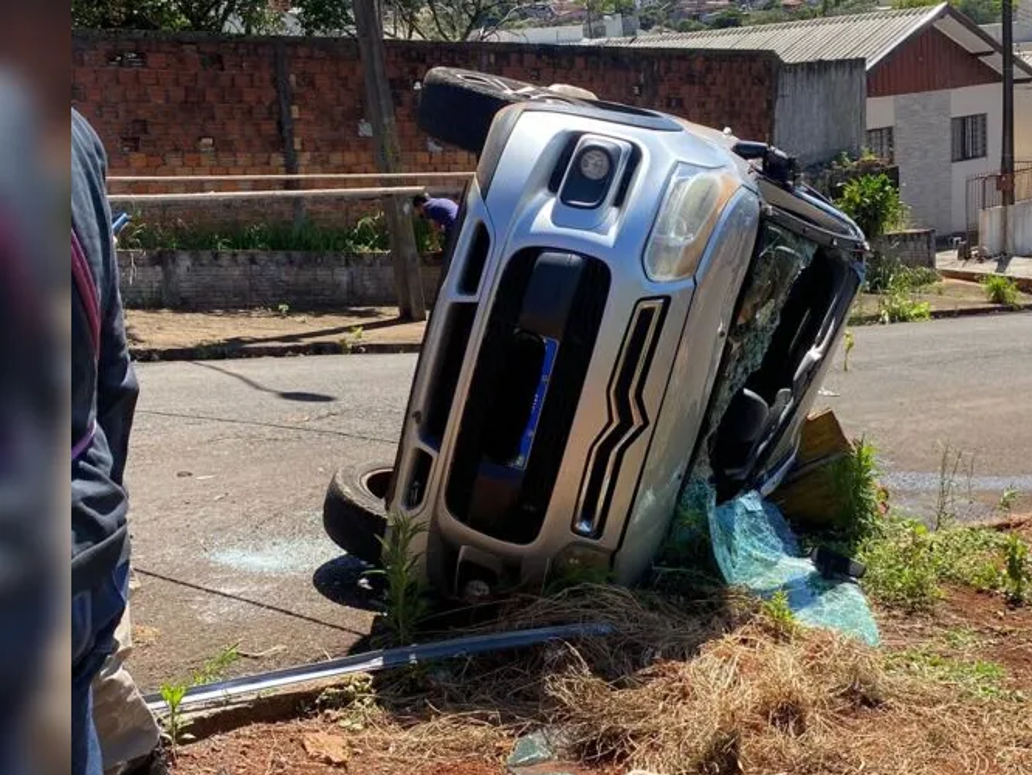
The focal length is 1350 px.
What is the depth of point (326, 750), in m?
3.854
